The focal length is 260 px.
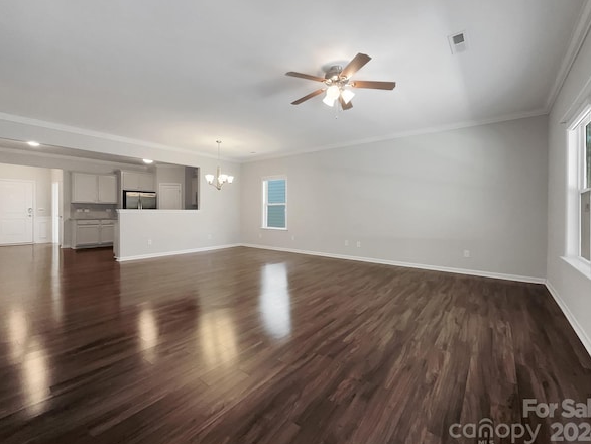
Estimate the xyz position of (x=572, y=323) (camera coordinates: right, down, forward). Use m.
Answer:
(2.77, 1.01, 2.47)

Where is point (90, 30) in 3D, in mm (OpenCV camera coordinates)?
(-1780, -1669, 2257)

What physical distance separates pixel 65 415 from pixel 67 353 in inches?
33.0

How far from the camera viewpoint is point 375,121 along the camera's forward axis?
176 inches

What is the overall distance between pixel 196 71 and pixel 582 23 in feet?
11.7

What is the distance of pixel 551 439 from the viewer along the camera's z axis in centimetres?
128

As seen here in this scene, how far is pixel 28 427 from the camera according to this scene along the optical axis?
1.41 metres

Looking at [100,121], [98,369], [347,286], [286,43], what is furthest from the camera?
[100,121]

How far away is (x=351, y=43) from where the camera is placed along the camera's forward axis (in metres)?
2.34

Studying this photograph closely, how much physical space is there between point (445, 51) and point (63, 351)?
4.32 m

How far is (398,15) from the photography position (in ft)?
6.50

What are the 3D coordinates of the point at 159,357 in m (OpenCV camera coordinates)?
(-1.05, 1.05, 2.06)

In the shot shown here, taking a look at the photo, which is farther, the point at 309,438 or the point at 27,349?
the point at 27,349

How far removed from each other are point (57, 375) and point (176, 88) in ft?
10.3

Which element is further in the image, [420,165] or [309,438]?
[420,165]

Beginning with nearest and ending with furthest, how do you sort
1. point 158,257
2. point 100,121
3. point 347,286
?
point 347,286, point 100,121, point 158,257

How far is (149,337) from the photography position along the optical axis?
2.39 meters

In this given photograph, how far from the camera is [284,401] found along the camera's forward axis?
157cm

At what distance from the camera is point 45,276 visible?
14.9ft

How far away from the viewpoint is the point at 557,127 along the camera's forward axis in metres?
3.15

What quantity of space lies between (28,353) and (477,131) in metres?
6.30

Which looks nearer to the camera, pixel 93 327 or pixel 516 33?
pixel 516 33

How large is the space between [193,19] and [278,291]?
3153 mm
